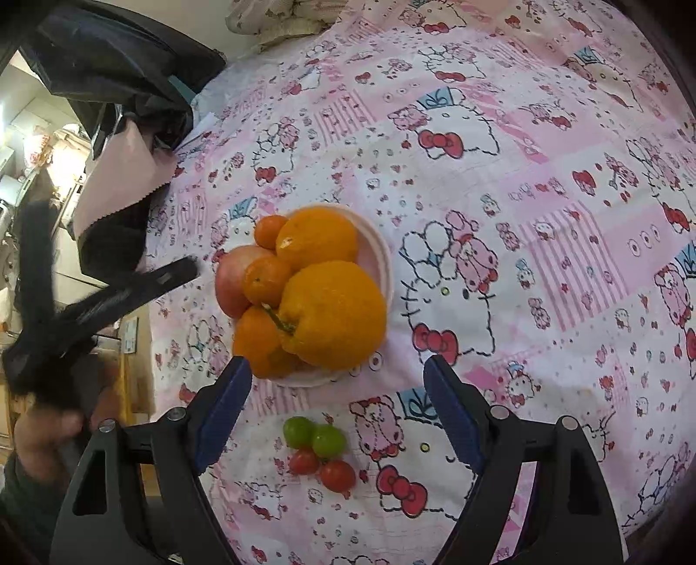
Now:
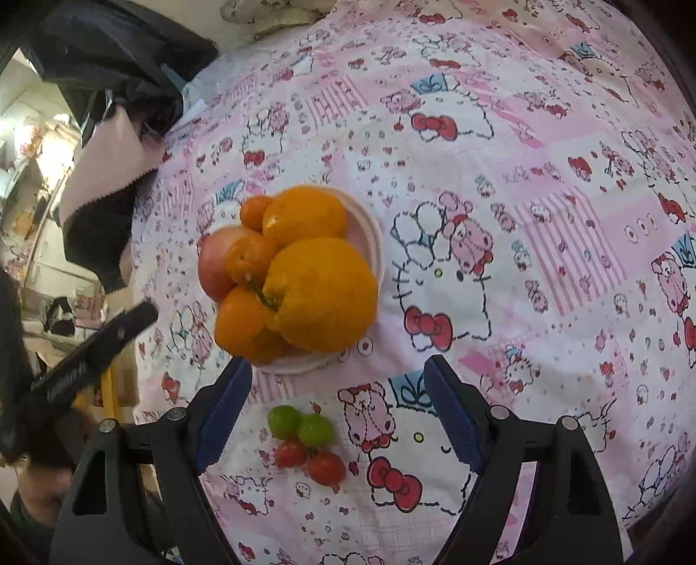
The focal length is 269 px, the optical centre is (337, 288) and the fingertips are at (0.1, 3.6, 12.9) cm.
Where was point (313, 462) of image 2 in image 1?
[325, 469]
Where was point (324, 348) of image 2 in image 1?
[336, 364]
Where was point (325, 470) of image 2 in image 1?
[336, 477]
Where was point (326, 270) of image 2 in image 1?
[338, 293]
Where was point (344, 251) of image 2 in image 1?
[355, 274]
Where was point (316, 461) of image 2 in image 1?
[328, 469]
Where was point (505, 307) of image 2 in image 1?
[510, 325]
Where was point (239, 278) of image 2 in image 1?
[254, 299]
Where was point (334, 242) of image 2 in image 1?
[345, 264]
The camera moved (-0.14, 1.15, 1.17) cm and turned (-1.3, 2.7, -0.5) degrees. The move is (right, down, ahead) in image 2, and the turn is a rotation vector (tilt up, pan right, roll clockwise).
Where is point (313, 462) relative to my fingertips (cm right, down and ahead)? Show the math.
Match in image 1: (325, 469)
Lens distortion: too large to triangulate
Estimated depth: about 20.1 cm
Right of the camera: about -2.1 cm
Down from the camera: about 15.4 cm
From the fingertips = (right, down, depth) - fingertips = (-2.1, 15.4, 20.1) - (0.1, 3.6, 12.9) = (-2.2, 11.8, 7.2) cm
Would the fingertips close on that exact spot? no
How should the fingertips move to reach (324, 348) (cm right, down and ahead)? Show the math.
Match in image 1: (336, 364)
Lens distortion: too large to triangulate
Estimated depth: about 18.2 cm
Right of the camera = (x - centre x) * depth / focal length = (324 - 337) * 18.2 / 269 = -0.9 cm
Down from the camera = (y - centre y) * depth / focal length = (348 - 288) * 18.2 / 269 = 4.1 cm
From the fingertips = (right, down, depth) - fingertips = (-0.9, 4.1, 18.2) - (0.1, 3.6, 12.9) = (-1.0, 0.5, 5.3) cm
Would the fingertips close on that exact spot? no
